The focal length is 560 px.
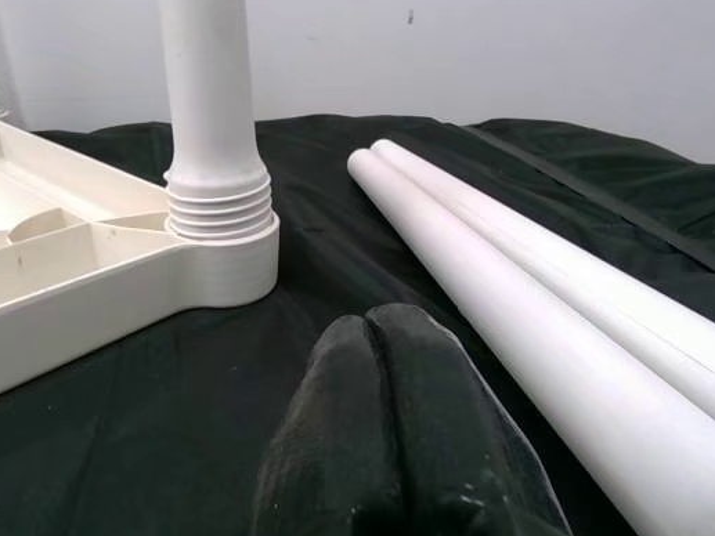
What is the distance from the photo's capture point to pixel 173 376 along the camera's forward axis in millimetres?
215

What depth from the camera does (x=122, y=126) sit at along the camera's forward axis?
20.39 inches

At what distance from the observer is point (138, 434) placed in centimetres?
18.7

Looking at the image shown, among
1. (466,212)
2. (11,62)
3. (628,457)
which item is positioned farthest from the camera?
(11,62)

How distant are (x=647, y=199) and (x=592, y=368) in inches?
10.58

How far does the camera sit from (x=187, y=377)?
21.5 centimetres

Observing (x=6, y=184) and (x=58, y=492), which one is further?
(x=6, y=184)

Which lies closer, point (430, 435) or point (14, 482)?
point (430, 435)

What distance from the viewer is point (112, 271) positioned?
0.715ft

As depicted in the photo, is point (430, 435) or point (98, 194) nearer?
point (430, 435)

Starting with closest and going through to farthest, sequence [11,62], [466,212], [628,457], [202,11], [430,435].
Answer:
[430,435]
[628,457]
[202,11]
[466,212]
[11,62]

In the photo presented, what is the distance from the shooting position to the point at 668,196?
39.9 cm

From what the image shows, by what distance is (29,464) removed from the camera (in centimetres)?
17.2

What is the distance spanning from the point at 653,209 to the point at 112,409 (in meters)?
0.359

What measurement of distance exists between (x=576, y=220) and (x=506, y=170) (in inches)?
3.90

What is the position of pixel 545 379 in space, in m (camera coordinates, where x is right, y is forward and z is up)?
(0.062, 0.187, -0.037)

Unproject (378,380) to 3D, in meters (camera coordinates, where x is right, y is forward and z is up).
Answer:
(0.003, 0.069, -0.014)

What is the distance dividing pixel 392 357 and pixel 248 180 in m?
0.187

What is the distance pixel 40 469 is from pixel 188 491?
0.050m

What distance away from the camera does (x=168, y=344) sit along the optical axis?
0.762ft

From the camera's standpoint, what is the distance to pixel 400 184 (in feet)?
1.131

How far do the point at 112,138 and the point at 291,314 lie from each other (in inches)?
13.07

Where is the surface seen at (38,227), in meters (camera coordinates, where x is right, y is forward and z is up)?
(-0.168, 0.283, 0.022)
